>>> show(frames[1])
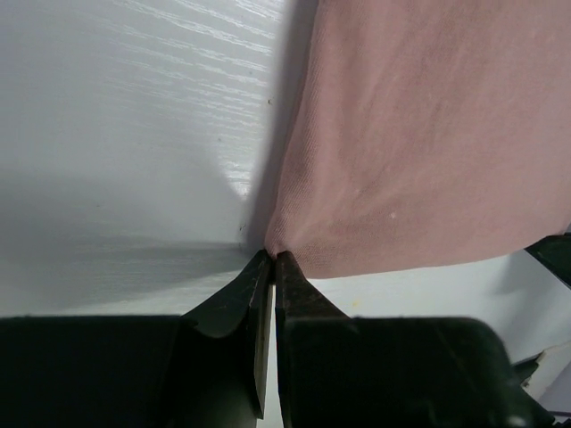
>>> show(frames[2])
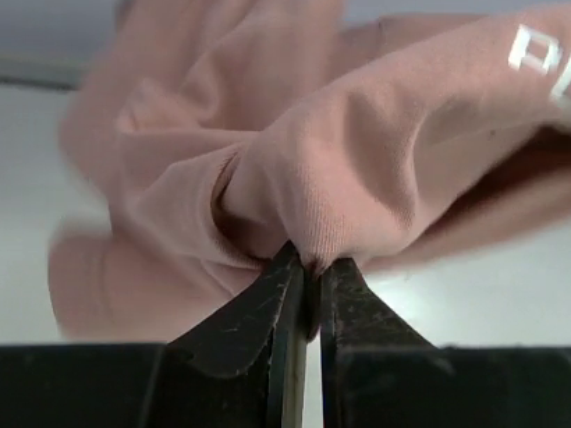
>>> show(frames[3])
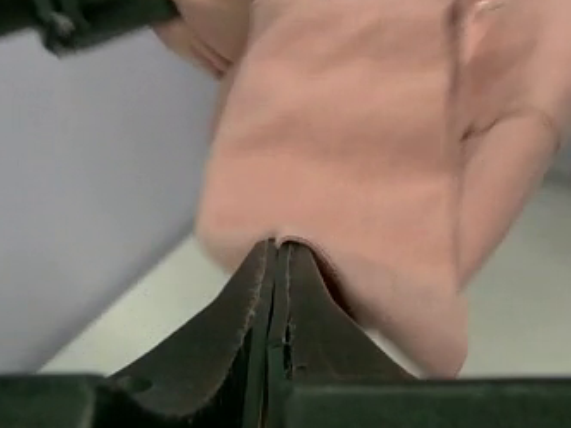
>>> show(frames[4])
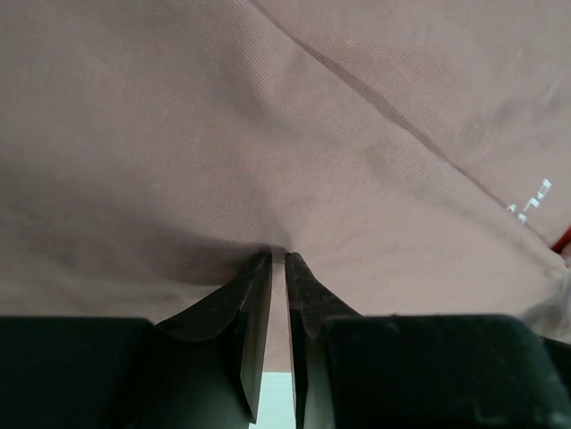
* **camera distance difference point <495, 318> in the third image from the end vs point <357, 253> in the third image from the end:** 19.5 inches
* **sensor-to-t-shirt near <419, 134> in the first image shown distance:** 5.9 inches
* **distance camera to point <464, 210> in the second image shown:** 7.2 inches
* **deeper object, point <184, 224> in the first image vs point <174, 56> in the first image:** point <184, 224> in the first image
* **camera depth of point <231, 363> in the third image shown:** 3.3 inches
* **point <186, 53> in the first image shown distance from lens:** 3.8 inches
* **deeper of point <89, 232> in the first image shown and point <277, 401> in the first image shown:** point <277, 401> in the first image shown
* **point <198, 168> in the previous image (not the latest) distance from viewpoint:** 41.1 inches
